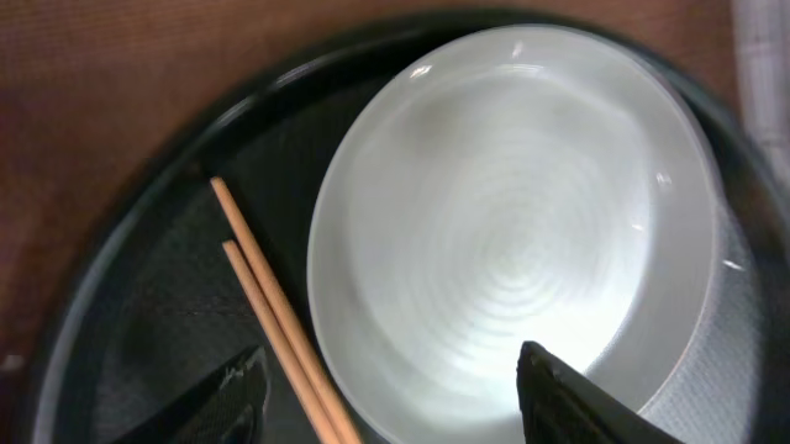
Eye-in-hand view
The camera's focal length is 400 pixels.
Please find the distance between the pale grey round plate near (519, 234) and the gripper's fingertips.
A. 4.2 centimetres
B. 6.8 centimetres
C. 18.4 centimetres
D. 11.2 centimetres
-> D
how far ahead along the gripper direction is the large round black tray near (124, 322)
A. 5.0 centimetres
B. 2.9 centimetres
-> A
Should the TCP slide left or right to align with the large round black tray near (124, 322)?
A. right
B. left
-> B
